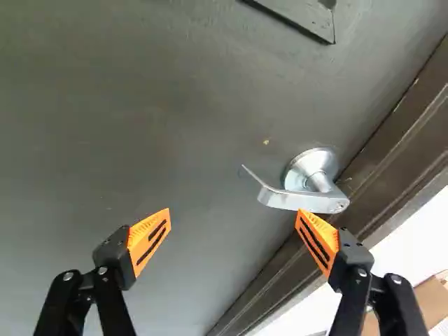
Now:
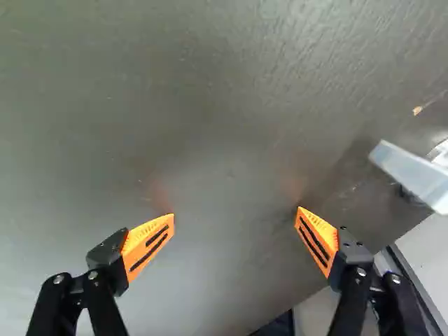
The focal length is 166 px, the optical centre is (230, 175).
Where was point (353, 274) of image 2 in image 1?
on the gripper
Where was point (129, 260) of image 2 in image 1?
moved
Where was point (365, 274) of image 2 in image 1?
on the gripper
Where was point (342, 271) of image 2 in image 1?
on the gripper
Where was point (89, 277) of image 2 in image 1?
on the gripper
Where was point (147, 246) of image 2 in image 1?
moved
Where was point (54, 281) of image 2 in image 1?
on the gripper
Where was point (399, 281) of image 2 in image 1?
on the gripper
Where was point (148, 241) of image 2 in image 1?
moved
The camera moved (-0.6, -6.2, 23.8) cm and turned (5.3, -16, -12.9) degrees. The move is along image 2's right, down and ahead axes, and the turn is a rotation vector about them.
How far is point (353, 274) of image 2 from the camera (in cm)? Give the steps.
Match in image 1: it moves with the camera, so can't triangulate
Depth by eye ~ 10.3 cm
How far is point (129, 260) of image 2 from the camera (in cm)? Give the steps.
Match in image 1: it moved, so can't triangulate
Depth by eye ~ 11.6 cm
